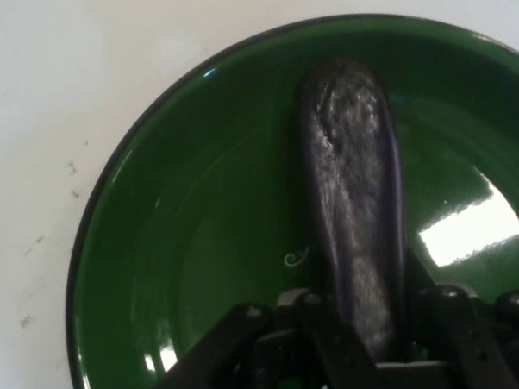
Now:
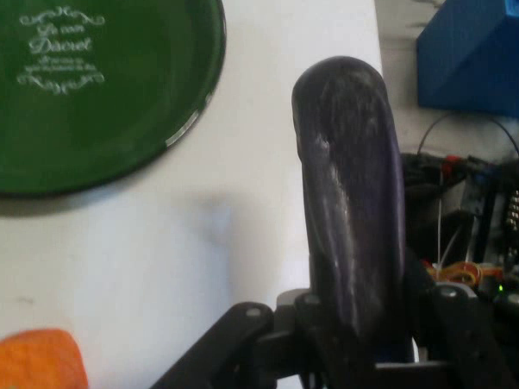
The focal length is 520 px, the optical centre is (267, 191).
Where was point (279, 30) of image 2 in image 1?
out of view
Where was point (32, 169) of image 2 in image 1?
out of view
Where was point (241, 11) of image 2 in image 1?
out of view
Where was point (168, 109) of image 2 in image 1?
out of view
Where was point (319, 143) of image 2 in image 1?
moved
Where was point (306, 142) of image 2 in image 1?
moved
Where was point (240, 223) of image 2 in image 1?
out of view
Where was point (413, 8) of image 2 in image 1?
out of view
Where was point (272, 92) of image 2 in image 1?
out of view
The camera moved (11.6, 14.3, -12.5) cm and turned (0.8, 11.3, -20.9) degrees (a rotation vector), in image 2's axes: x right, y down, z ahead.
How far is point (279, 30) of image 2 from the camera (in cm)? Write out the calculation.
In image 1: out of view, so can't triangulate
Depth by eye ≈ 38.2 cm
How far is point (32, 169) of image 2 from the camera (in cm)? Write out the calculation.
In image 1: out of view, so can't triangulate
Depth by eye ≈ 31.4 cm
